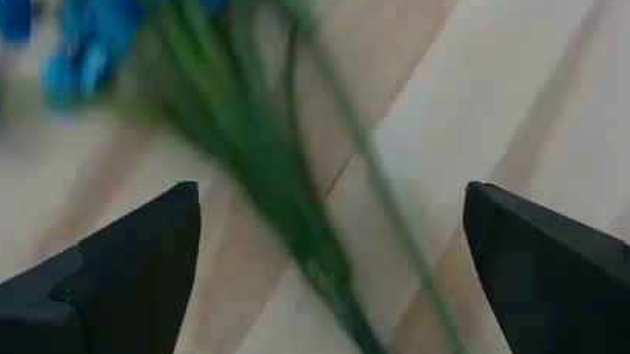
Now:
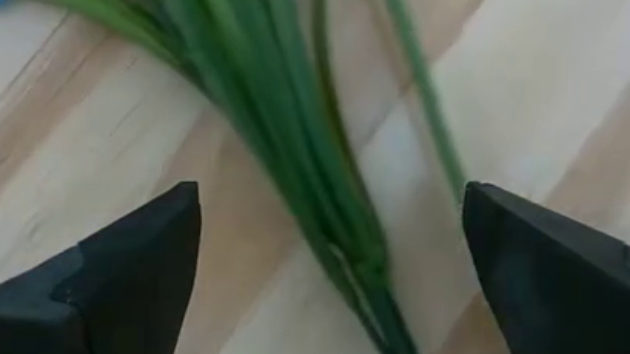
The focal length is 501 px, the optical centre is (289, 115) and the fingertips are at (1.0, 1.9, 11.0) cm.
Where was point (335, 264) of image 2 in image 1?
[314, 273]
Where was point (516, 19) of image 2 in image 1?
[431, 92]
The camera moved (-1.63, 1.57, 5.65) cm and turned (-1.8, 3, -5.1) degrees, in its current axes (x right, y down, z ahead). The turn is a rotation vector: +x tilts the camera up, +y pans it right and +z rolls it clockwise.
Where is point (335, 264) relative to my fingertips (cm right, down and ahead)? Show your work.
In image 1: (314, 273)
Lens distortion: small
With the camera's turn undone = (314, 273) rotated by (1.8, -3, 5.1) degrees = (274, 256)
Parallax in x = 274 - 335 = -61 px
Pixels from centre = 274 - 289 = -15 px
Depth = (focal length * move right - pixels from centre * move ahead) / parallax = (501 * (-1.63) - (-15) * 5.65) / (-61) = (-816.63 - (-84.75)) / (-61) = -731.88 / (-61) = 12.0 cm
Right of the camera = (x - centre x) * depth / focal length = (335 - 289) * 12.0 / 501 = 1.1 cm
Down from the camera = (y - centre y) * depth / focal length = (264 - 115) * 12.0 / 501 = 3.6 cm
From the fingertips = (right, down, depth) - fingertips = (1.1, 3.6, 12.0) - (1.0, 1.9, 11.0) = (0.1, 1.7, 1.0) cm
Between the fingers? no
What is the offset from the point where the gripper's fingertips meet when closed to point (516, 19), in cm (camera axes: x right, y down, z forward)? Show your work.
In image 1: (431, 92)
Lens distortion: small
With the camera's turn undone = (431, 92) rotated by (1.8, -3, 5.1) degrees = (405, 88)
Parallax in x = 405 - 516 = -111 px
Pixels from centre = 405 - 289 = 116 px
Depth = (focal length * move right - pixels from centre * move ahead) / parallax = (501 * (-1.63) - 116 * 5.65) / (-111) = (-816.63 - 655.4) / (-111) = -1472.03 / (-111) = 13.3 cm
Right of the camera = (x - centre x) * depth / focal length = (516 - 289) * 13.3 / 501 = 6.0 cm
Down from the camera = (y - centre y) * depth / focal length = (19 - 115) * 13.3 / 501 = -2.5 cm
From the fingertips = (right, down, depth) - fingertips = (6.0, -2.5, 13.3) - (1.0, 1.9, 11.0) = (5.0, -4.4, 2.3) cm
Between the fingers? no
